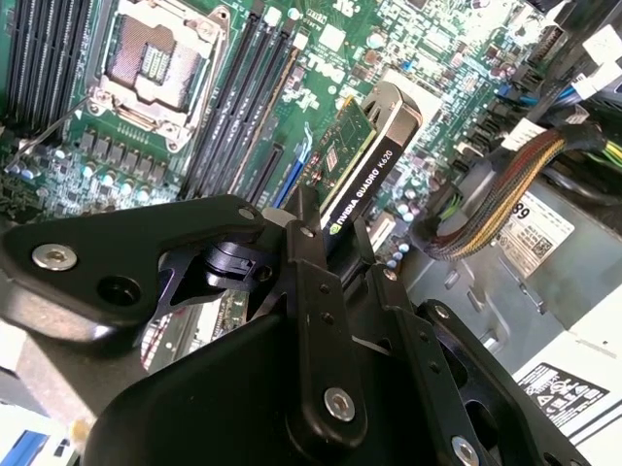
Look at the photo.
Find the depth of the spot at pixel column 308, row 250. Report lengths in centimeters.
10.9
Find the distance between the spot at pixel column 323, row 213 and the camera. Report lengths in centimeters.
13.6
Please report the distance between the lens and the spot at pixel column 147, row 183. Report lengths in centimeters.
29.1
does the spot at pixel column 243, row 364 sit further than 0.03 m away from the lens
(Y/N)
Y
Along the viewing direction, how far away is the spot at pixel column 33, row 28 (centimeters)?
23.7
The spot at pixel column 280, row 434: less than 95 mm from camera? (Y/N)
Y
